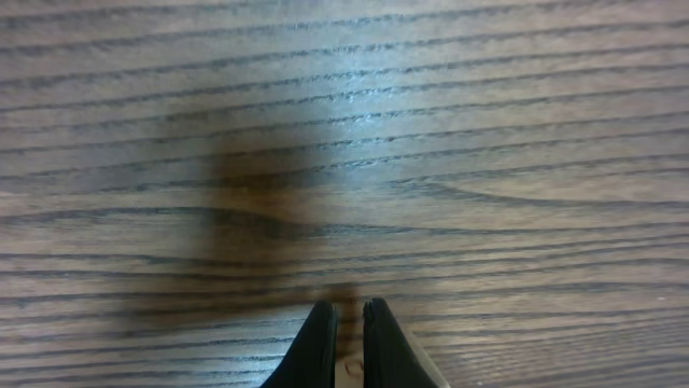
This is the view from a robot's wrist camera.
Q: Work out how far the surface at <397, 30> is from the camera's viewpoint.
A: Estimated at 104 millimetres.
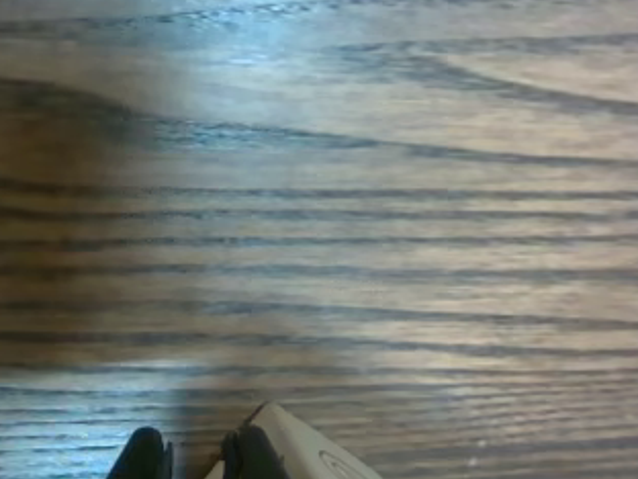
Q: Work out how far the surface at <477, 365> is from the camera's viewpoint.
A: Estimated at 132 millimetres.
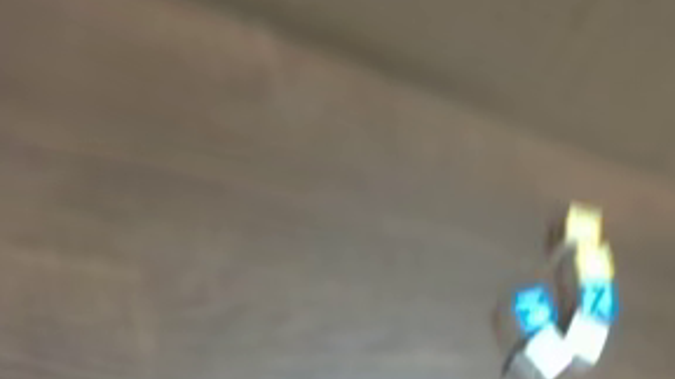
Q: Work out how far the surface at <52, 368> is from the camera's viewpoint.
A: Estimated at 502 millimetres.
